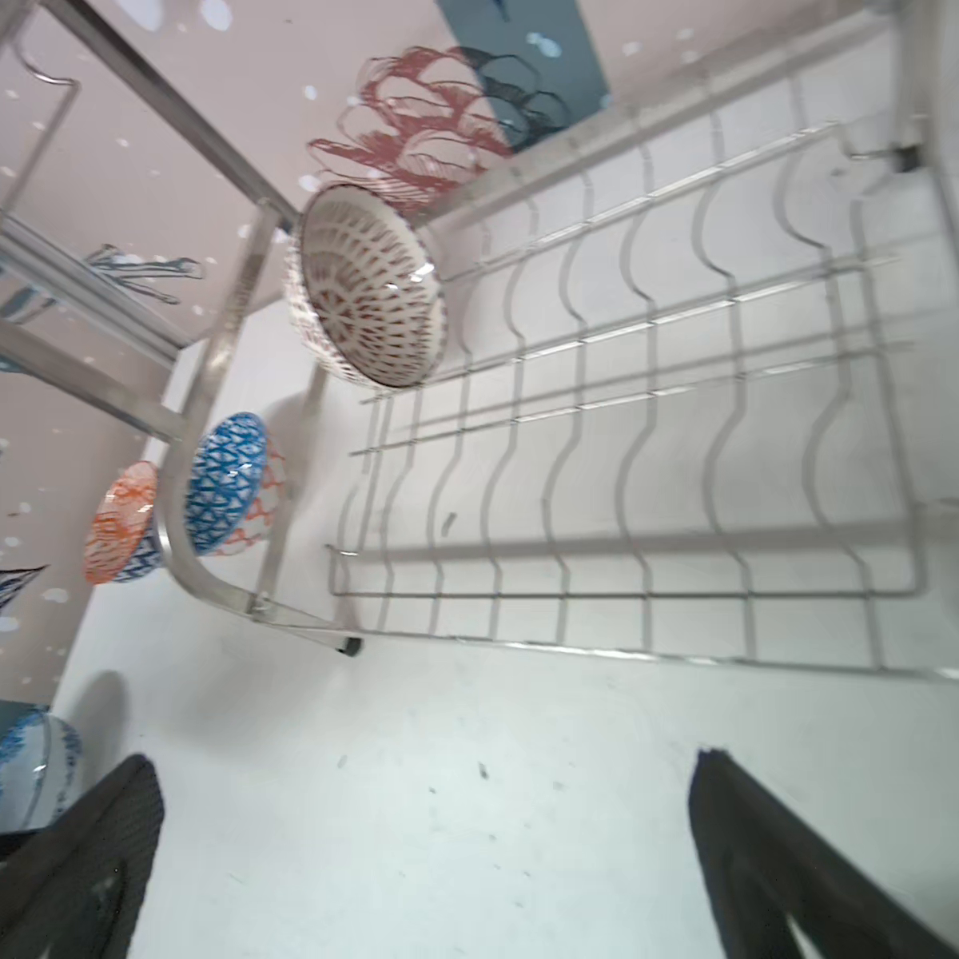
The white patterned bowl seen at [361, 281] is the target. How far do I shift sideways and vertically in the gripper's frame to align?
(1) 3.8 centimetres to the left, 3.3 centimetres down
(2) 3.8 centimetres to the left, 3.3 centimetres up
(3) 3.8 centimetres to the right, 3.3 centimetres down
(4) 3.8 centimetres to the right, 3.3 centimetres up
(2)
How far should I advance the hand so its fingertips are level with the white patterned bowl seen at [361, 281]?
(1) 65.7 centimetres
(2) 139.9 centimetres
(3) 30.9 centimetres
(3)
